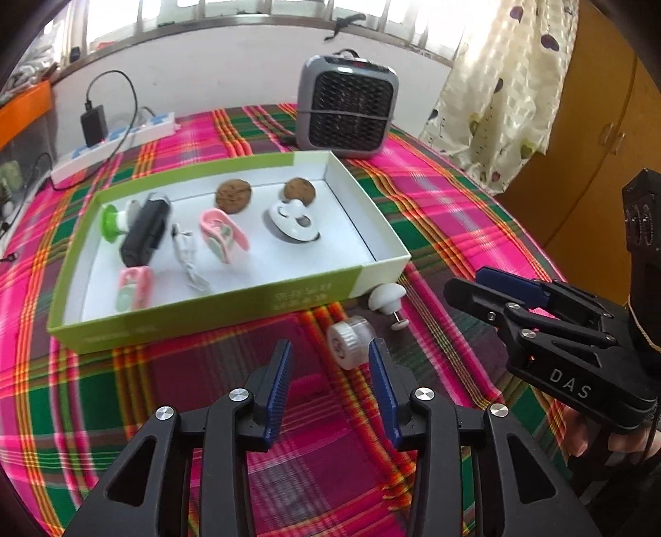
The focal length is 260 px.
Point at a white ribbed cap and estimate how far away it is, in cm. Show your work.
Pixel: (350, 341)
Endpoints: (343, 321), (363, 364)
Apparent span = sqrt((363 - 343)^2 + (364 - 321)^2) = 47 px
Actual span ≈ 2.5 cm
Distance = focal length * actual span / apparent span = 260 * 2.5 / 47 = 13.8 cm
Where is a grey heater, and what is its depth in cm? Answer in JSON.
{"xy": [349, 112], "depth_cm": 24.4}
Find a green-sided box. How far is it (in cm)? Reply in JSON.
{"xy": [215, 308], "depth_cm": 12.5}
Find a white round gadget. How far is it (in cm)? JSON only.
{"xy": [293, 223], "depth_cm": 17.8}
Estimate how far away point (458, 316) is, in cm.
18.0
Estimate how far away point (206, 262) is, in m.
0.168
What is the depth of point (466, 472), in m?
0.107
